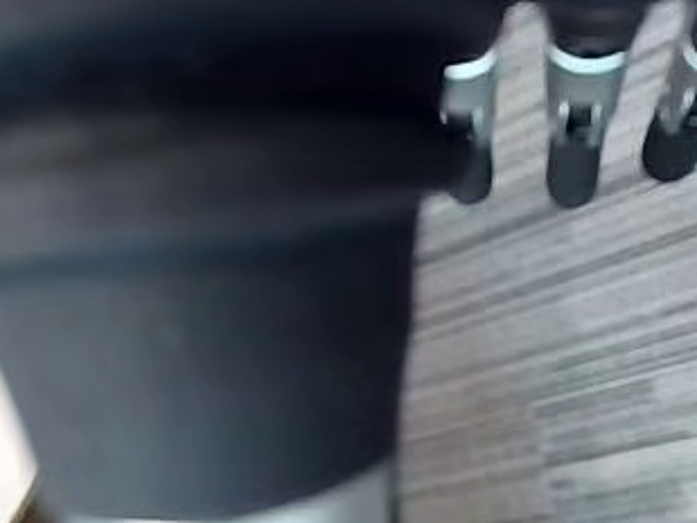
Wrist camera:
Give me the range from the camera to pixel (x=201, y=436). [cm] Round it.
Pixel (x=201, y=436) lies at roughly 7 cm from the camera.
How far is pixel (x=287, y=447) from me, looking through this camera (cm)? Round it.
From the lens, pixel (x=287, y=447) is about 7 cm away.
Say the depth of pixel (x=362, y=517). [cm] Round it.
Pixel (x=362, y=517) lies at roughly 8 cm from the camera.
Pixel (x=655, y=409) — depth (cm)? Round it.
In this image, the depth of pixel (x=655, y=409) is roughly 55 cm.
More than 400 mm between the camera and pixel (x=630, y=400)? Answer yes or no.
yes
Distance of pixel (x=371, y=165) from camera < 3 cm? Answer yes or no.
no
